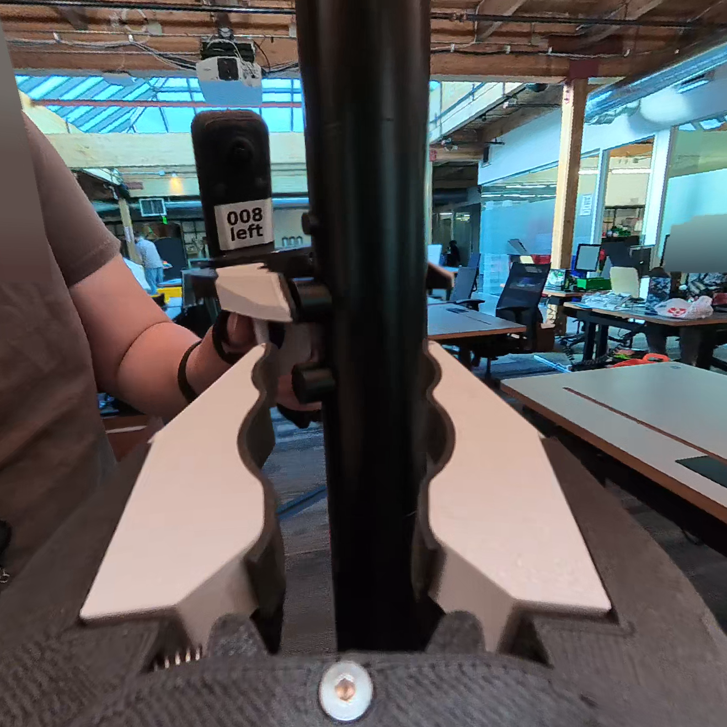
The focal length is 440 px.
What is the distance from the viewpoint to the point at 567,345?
194.02 inches

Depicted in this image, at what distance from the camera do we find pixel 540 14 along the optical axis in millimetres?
4542

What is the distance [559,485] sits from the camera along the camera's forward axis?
0.082 metres

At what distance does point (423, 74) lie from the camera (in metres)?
0.160

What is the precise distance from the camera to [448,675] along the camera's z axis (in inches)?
1.97

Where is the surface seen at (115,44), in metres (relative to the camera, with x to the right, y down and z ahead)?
(-2.192, -2.796, 4.006)

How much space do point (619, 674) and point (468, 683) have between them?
20 mm

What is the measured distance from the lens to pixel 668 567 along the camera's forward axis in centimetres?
6.7

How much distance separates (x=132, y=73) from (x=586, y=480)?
17.665ft

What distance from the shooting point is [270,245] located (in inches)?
12.28

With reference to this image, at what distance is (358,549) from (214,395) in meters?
0.127

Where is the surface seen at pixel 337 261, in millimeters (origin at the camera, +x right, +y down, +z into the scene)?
(-10, -37, 169)

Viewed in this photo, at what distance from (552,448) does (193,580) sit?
0.070m

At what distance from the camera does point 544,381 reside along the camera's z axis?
1651 mm

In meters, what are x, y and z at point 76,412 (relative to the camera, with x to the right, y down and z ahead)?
(-0.239, 0.043, 0.364)

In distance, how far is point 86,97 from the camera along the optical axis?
4.873 meters
